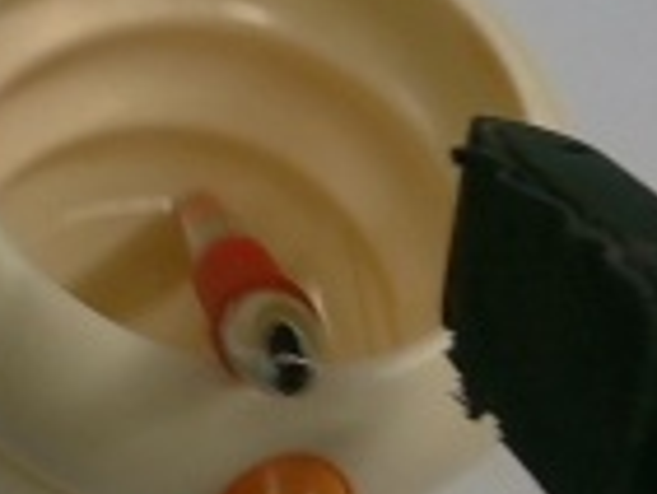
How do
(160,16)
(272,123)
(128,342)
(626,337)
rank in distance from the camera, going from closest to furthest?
(626,337), (128,342), (160,16), (272,123)

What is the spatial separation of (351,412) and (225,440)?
0.048 feet

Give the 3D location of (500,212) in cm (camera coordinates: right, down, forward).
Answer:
(1.5, -0.3, 9.6)

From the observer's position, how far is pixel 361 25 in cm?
17.2

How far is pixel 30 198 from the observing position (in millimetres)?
201

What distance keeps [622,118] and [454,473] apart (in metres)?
0.184

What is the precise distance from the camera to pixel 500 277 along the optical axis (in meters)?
0.097

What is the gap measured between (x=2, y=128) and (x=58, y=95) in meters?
0.014

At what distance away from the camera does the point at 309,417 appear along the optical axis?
11.9 cm

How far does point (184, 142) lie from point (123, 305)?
1.57 inches

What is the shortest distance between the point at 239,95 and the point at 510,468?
10.2 cm

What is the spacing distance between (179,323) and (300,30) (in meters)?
0.075

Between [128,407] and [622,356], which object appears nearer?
[622,356]

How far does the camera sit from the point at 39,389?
11.5 centimetres

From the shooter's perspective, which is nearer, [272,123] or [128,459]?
[128,459]

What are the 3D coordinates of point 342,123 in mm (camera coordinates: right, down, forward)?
(2, -23, 191)

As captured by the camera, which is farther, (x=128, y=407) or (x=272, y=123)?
(x=272, y=123)

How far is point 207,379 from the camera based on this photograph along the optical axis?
0.381 feet

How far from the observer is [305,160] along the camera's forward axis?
0.204 metres

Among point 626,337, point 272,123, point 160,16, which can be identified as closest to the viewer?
point 626,337

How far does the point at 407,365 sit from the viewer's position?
0.124m

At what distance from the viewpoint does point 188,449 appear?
117 millimetres

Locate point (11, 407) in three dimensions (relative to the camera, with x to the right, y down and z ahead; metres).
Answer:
(-0.037, 0.019, 0.117)
